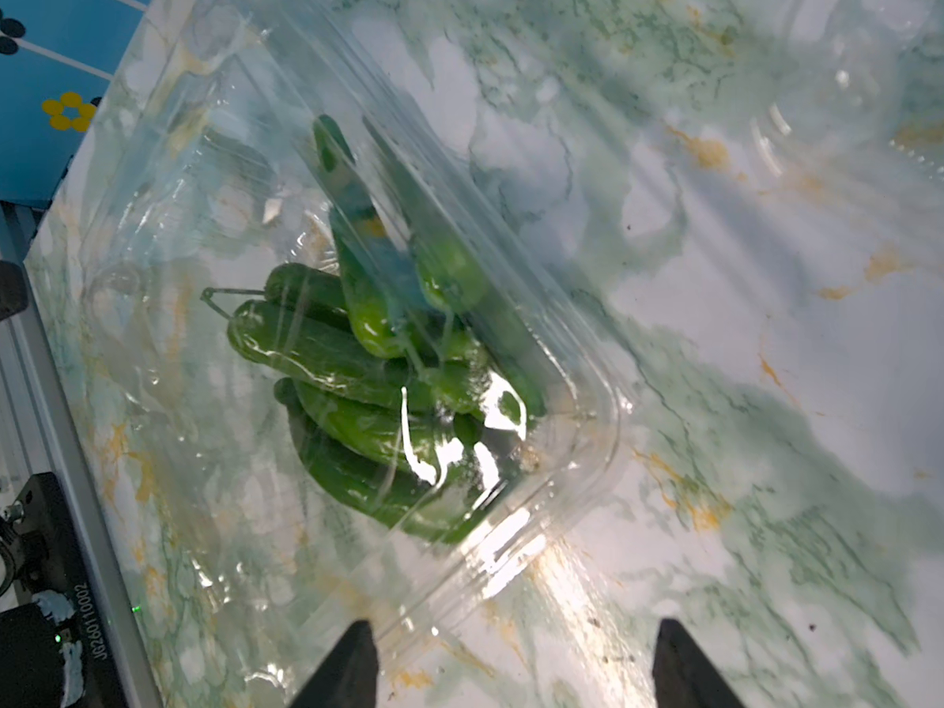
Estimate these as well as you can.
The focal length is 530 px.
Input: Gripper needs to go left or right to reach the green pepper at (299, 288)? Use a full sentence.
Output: To reach the green pepper at (299, 288), the hand has to go left.
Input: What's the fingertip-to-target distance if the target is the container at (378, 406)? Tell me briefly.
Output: Straight-line range from the fingertips to the container at (378, 406): 10.1cm.
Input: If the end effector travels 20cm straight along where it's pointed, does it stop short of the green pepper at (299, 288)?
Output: No
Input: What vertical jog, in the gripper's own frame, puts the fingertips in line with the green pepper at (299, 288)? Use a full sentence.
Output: In the gripper frame, the vertical correction needed to align with the green pepper at (299, 288) is 1.9cm up.
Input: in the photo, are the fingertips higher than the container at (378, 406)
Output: No.
